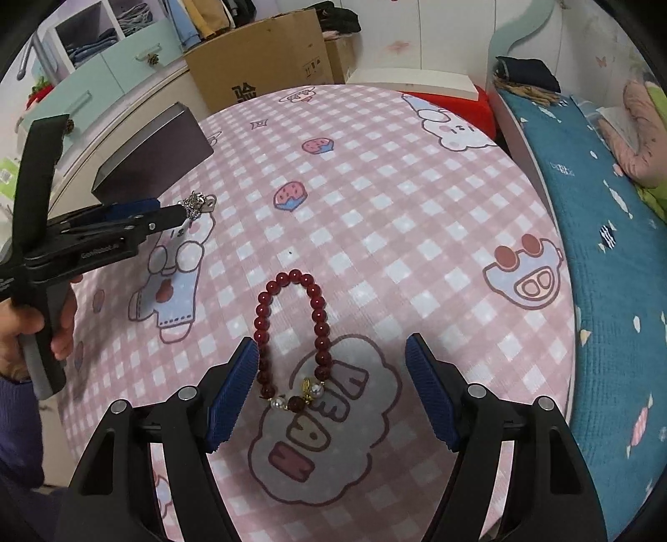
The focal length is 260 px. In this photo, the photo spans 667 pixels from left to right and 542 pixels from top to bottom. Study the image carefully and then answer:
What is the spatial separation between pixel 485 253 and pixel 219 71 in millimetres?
1036

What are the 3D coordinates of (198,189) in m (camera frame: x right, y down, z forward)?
(-0.132, -0.089, 0.226)

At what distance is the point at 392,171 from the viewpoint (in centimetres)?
18.0

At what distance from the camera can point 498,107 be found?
2.677ft

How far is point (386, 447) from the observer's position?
0.328ft

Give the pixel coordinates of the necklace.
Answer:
(198, 204)

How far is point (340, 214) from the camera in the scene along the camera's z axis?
6.69 inches

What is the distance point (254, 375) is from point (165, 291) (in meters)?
0.119

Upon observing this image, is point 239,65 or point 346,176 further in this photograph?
point 239,65

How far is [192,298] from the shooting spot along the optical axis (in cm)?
16.3

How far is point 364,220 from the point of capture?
16.3 centimetres

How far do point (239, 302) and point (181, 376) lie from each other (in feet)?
0.208

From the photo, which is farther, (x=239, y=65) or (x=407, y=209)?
(x=239, y=65)

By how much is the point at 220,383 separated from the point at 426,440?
0.310 ft

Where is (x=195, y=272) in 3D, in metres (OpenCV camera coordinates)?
(-0.099, -0.004, 0.174)

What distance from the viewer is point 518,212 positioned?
0.142 metres

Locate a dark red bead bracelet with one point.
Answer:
(292, 334)

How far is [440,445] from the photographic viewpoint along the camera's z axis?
94 mm

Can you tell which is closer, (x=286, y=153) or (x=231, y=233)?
(x=231, y=233)
